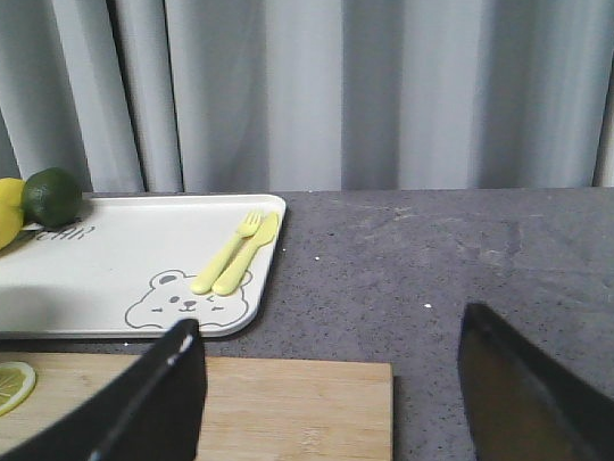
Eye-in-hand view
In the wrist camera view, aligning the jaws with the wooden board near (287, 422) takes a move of 3.0 cm to the left and 20.4 cm down.
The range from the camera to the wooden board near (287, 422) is 38.1 cm.
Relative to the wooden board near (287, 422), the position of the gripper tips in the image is higher.
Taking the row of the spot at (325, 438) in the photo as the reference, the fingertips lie above it.
